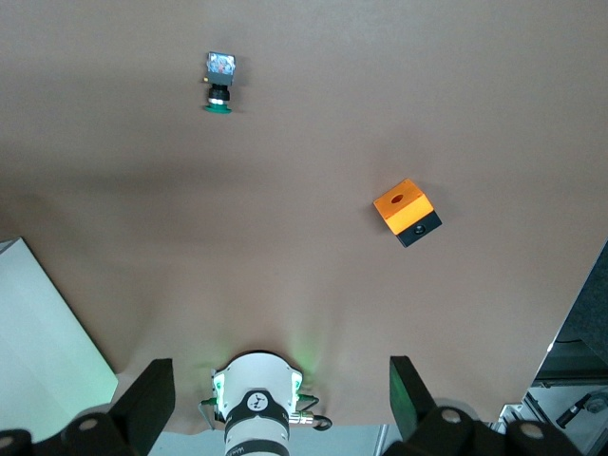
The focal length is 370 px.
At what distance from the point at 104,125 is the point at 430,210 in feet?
1.665

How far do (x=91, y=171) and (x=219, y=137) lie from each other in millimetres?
208

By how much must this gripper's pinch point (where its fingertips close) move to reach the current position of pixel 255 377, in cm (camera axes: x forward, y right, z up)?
(55.8, -9.0, -23.2)

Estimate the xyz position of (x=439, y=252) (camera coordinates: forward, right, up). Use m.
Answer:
(0.700, 0.254, -0.043)

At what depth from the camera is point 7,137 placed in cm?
53.3

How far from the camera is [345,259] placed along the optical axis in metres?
0.689

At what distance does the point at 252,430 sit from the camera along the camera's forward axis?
62.6 centimetres

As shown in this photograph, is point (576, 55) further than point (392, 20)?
Yes

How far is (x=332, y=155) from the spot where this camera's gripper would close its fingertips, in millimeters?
468

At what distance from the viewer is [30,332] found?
0.563 m

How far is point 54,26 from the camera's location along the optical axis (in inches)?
18.78

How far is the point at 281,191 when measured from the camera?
0.614 metres

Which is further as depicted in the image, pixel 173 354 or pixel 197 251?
pixel 173 354

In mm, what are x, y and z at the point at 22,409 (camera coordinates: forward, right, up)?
(513, -399, -254)

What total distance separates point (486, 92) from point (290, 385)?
2.114ft

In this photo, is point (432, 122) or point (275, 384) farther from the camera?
point (275, 384)

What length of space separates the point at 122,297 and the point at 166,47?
0.445 m

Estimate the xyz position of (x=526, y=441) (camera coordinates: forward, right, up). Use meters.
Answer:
(0.091, 0.055, -0.053)

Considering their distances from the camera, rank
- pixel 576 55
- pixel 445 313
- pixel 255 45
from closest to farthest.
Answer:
pixel 255 45
pixel 576 55
pixel 445 313

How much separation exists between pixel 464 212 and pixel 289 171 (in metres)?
0.327

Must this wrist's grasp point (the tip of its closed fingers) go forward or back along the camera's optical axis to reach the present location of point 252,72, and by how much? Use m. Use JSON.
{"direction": "forward", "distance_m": 0.362}

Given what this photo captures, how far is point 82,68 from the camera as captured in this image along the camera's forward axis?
19.78 inches

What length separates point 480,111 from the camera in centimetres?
58.2

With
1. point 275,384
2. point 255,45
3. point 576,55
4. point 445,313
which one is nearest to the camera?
point 255,45

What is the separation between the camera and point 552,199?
0.669 meters

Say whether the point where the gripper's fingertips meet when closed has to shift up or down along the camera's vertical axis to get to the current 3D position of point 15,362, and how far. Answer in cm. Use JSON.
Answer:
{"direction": "down", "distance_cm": 13.1}
